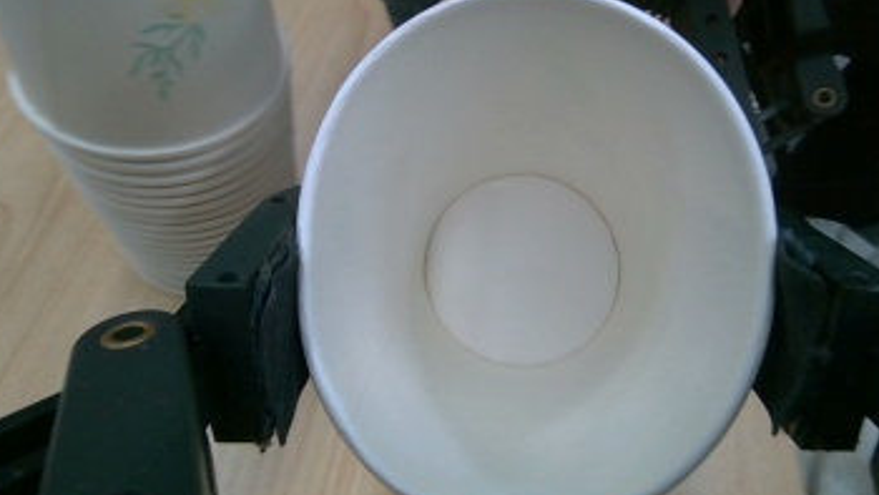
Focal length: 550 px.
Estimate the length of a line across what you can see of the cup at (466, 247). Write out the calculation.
Real size ≈ 6.9 cm
Edge pixels: (300, 247), (772, 247)
Size in pixels = 772 - 300 = 472 px
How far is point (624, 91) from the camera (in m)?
0.09
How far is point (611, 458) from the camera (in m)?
0.08
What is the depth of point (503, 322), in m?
0.12
